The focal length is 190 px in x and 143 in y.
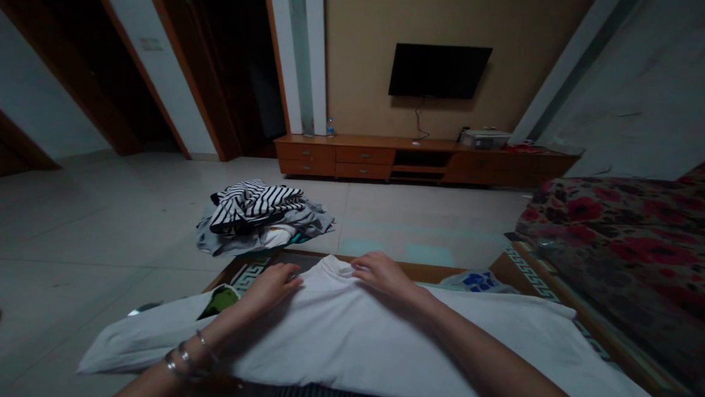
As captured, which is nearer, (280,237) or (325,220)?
(280,237)

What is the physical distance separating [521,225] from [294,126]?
6.874 ft

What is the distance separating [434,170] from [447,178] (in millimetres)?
203

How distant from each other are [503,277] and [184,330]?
896mm

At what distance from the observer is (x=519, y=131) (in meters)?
1.841

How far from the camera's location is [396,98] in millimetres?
1725

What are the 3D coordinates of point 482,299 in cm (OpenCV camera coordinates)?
(26.4, 27.3, 39.6)

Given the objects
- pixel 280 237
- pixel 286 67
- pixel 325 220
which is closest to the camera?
pixel 280 237

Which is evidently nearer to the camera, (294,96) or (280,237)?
(280,237)

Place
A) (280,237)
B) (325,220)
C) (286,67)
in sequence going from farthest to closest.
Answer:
(286,67) → (325,220) → (280,237)

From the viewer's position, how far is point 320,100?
172.8cm

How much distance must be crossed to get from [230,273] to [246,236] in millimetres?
193

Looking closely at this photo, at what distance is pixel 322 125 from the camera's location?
1882 millimetres

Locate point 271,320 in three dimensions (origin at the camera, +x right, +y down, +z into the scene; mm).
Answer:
(-132, 263, 318)

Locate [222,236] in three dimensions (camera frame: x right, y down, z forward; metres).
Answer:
(-0.306, 0.117, 0.457)

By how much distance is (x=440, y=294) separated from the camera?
1.362ft

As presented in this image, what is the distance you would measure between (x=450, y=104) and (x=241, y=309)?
2232 mm

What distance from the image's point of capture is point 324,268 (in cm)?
44.6

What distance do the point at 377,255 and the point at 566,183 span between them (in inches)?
43.75

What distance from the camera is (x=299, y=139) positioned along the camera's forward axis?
6.526 ft

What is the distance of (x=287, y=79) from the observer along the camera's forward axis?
5.244 ft

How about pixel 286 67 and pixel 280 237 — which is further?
pixel 286 67

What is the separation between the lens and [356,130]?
193.1 centimetres
